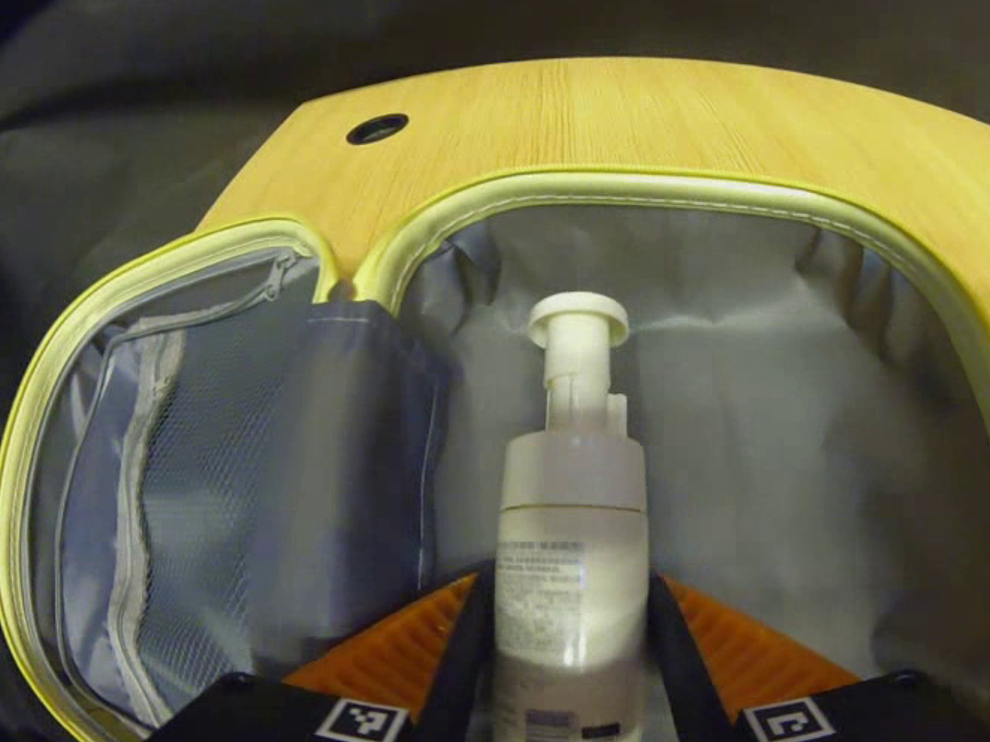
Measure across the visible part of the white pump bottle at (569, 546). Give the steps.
Real size ≈ 4.3 cm
Edges: (497, 546), (649, 546)
Apparent size = 649 - 497 = 152 px
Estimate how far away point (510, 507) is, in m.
0.131
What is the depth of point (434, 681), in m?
0.084
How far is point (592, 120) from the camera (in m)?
0.324
